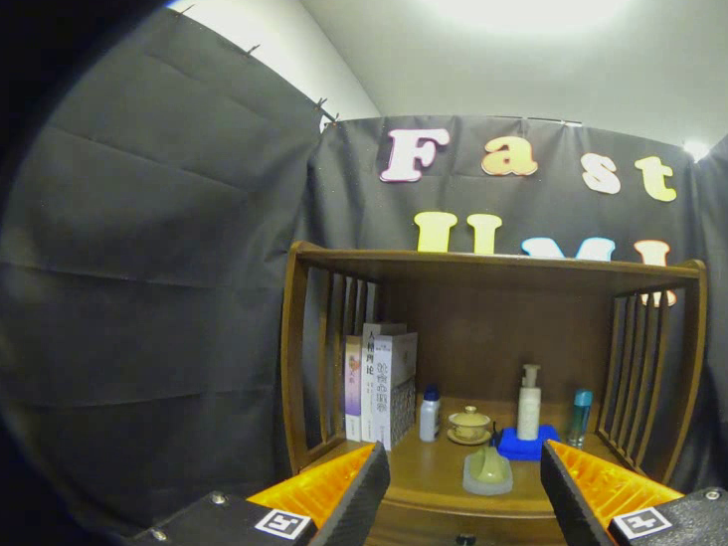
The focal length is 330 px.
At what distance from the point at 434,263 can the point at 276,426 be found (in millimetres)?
961

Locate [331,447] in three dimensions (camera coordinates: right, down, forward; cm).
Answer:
(-8.2, 35.4, 51.9)

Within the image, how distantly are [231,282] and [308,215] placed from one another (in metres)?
0.535

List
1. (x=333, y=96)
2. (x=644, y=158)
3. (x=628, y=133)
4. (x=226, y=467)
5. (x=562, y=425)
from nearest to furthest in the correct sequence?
(x=562, y=425) → (x=226, y=467) → (x=644, y=158) → (x=628, y=133) → (x=333, y=96)

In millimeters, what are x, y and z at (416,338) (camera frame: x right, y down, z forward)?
(109, 160, 677)

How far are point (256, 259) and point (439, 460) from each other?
3.065 ft

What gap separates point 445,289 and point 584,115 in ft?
8.515

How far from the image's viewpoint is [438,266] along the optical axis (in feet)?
1.392

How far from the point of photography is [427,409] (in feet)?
1.830

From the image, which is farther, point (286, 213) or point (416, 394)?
point (286, 213)

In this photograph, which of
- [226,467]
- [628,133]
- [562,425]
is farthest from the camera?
[628,133]

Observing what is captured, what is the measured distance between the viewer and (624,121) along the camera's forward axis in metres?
1.792

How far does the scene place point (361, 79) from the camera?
2525 millimetres

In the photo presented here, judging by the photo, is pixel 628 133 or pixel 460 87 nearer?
pixel 628 133

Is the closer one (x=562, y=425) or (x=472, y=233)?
(x=562, y=425)

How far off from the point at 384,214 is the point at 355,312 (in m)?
0.877

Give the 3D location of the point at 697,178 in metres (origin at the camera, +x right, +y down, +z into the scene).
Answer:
(1.467, -0.609, 0.855)

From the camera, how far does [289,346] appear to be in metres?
0.440

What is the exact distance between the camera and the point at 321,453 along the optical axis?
488 millimetres

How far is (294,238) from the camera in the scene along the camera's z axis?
1.330 m

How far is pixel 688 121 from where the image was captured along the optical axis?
1324 mm

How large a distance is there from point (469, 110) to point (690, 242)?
7.807ft

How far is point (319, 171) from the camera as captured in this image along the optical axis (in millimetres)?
1449
